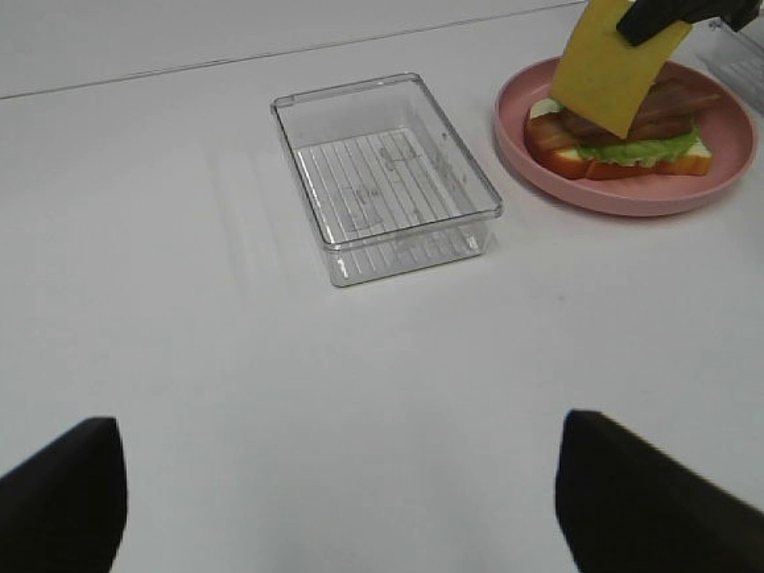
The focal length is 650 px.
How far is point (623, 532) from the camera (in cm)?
9.8
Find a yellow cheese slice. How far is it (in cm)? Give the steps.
Pixel: (603, 78)
Opposite edges: (572, 35), (654, 80)
Span in the image = sqrt((654 - 572)^2 + (80 - 35)^2) = 94 px
Real span ≈ 7.0 cm
Distance = focal length * real span / span in the image = 650 * 7.0 / 94 = 48.4 cm
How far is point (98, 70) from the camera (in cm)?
68.7
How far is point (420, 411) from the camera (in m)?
0.41
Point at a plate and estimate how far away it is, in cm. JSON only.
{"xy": [727, 128], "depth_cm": 55.6}
